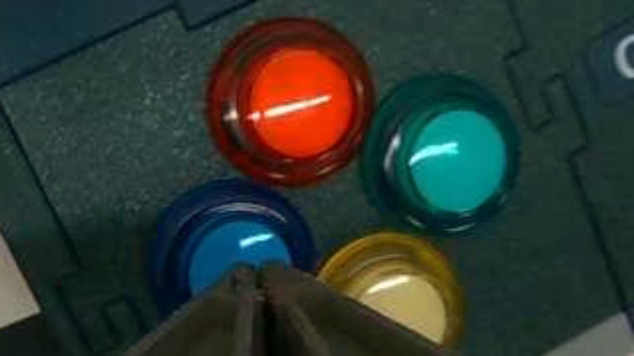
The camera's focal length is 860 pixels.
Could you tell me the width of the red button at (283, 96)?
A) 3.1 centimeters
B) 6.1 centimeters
A) 3.1 centimeters
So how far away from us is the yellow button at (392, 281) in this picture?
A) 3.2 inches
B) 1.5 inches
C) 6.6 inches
C) 6.6 inches
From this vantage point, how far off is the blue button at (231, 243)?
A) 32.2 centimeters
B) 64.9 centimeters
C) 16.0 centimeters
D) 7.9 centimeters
C) 16.0 centimeters
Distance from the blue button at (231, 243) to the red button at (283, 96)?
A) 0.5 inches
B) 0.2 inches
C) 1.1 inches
C) 1.1 inches
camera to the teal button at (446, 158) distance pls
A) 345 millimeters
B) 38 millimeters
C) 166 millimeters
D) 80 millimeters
C) 166 millimeters
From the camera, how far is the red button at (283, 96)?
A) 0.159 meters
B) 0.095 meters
A) 0.159 meters
